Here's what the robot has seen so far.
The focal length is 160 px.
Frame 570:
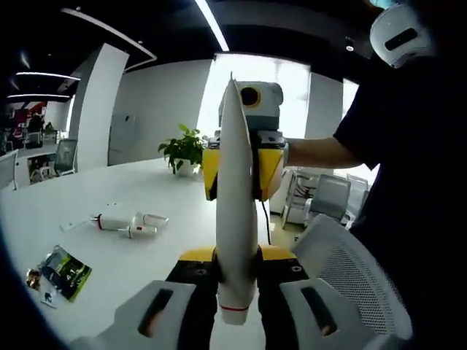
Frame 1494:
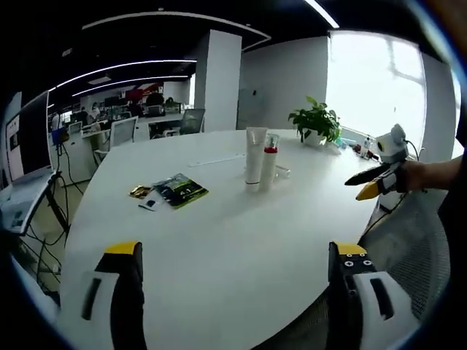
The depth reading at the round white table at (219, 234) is 30 centimeters.
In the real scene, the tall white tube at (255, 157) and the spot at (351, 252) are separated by 34 centimeters, point to point.
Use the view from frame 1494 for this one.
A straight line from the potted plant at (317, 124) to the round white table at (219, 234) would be 97 centimeters long.
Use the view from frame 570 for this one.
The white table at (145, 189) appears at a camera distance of 67 centimeters.
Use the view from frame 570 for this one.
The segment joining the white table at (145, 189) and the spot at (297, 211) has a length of 205 centimeters.
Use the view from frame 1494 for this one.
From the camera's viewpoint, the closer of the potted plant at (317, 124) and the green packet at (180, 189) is the green packet.
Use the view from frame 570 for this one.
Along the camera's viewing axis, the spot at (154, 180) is 83 centimeters out.
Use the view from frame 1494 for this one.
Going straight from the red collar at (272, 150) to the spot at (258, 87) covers 346 centimeters.
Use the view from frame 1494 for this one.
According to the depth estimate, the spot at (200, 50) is 244 centimeters from the camera.
